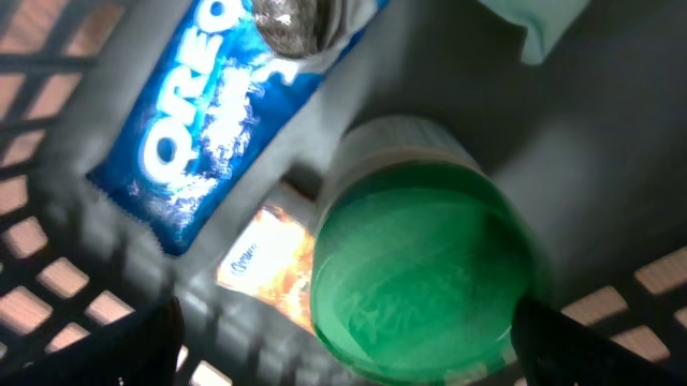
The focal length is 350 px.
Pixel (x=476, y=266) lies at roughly 8.6 centimetres from the camera.
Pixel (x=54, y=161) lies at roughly 17.0 centimetres from the camera.
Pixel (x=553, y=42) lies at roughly 13.1 centimetres from the camera.
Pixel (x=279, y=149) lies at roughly 16.4 centimetres from the camera.
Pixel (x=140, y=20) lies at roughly 13.9 centimetres from the camera.
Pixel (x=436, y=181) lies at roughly 8.9 centimetres from the camera.
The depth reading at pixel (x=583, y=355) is 6.8 centimetres.
